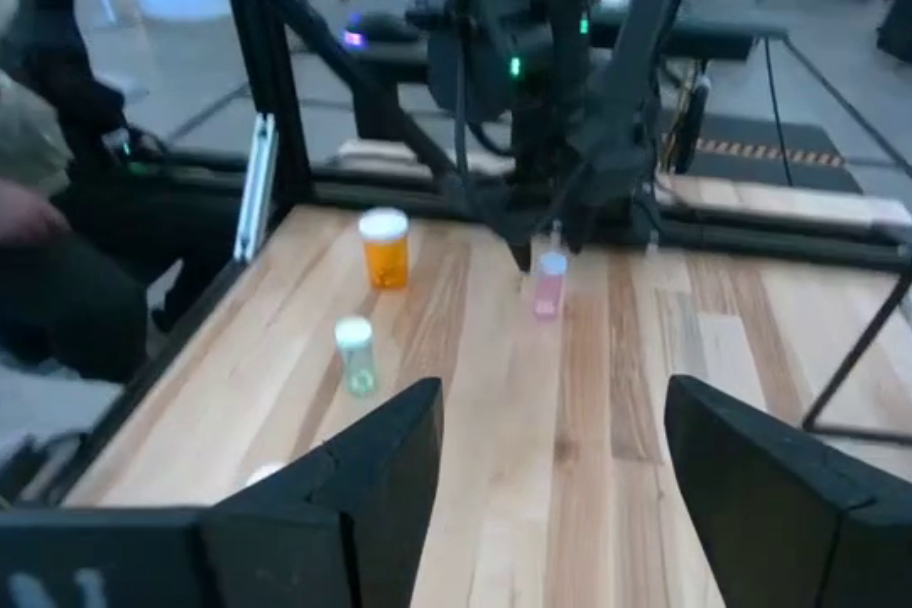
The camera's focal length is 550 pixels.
If a laser dot intended for the small bluish-green bottle @ (x=353, y=331) fell on the pink bottle @ (x=553, y=260), would the dot be off to the right or left of where it should be?
Options: left | right
Answer: right
To crop this photo so the white cap @ (x=384, y=222) is cut out but the pink bottle @ (x=553, y=260) stays in, which side should be trimmed: left or right?
Options: left | right
Answer: left
From the camera's view, which side of the gripper, right or left, is the same side the small bluish-green bottle @ (x=353, y=331) is on?
Options: right | left
Answer: left
If the robot collected items in top-down order as shown in the photo, which of the white cap @ (x=384, y=222) or the small bluish-green bottle @ (x=353, y=331) would be collected later?
Options: the small bluish-green bottle | the white cap
Answer: the small bluish-green bottle
